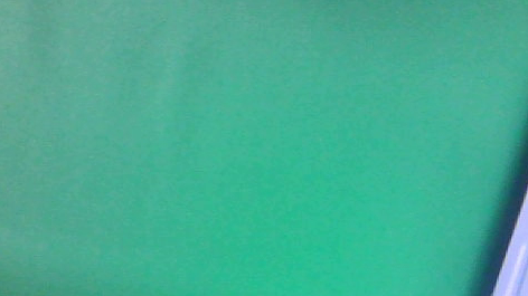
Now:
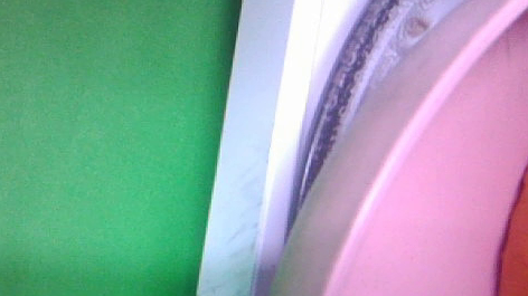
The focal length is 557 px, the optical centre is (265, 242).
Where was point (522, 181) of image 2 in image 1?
out of view
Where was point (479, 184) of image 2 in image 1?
out of view
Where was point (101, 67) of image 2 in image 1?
out of view
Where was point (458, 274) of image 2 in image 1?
out of view
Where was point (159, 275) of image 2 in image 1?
out of view
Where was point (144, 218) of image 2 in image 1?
out of view
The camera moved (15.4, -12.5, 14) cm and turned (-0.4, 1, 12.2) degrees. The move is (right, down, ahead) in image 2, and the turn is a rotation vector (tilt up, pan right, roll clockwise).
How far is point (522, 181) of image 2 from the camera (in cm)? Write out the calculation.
In image 1: out of view, so can't triangulate
Estimated depth ~ 14.5 cm
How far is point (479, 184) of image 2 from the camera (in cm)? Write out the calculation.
In image 1: out of view, so can't triangulate
Estimated depth ~ 13.6 cm
